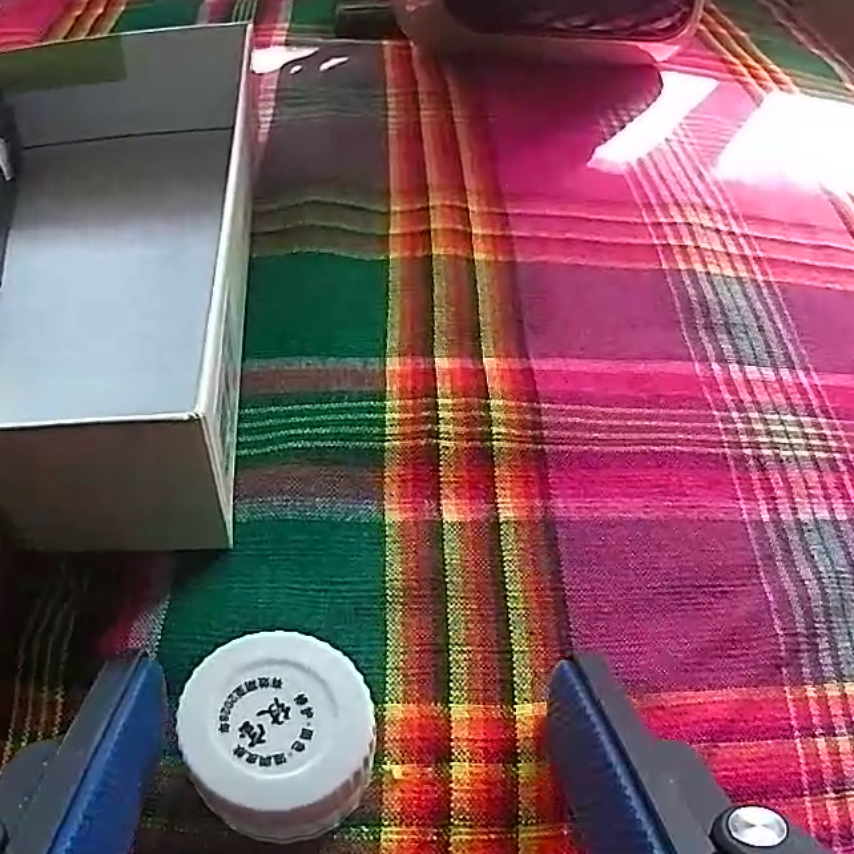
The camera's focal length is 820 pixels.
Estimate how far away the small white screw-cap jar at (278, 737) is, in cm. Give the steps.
Physical size ≈ 2.6 cm
Endpoints: (177, 737), (375, 737)
Size in pixels = 375 - 177 = 198 px
Distance from the camera = focal length * physical size / size in pixels = 820 * 2.6 / 198 = 10.8 cm
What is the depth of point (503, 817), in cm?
11.3
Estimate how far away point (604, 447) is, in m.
0.156
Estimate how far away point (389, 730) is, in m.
0.122
